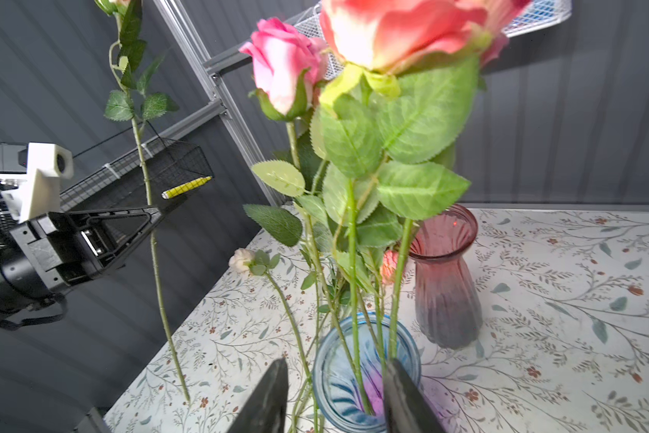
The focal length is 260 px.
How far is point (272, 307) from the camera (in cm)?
63.1
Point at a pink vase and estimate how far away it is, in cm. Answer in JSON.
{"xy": [448, 304], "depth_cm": 36.1}
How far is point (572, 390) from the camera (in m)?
0.34
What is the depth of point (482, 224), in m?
0.58
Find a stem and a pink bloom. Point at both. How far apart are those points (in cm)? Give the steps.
Stem: at (394, 315), depth ≈ 24.4 cm
Pink bloom: at (284, 52), depth ≈ 16.9 cm
Gap in the image plane ≈ 20.5 cm
Depth gap = 24.4 − 16.9 = 7.5 cm
Total distance = √(gap in the image plane² + depth gap²) = √(20.5² + 7.5²) = 21.8 cm
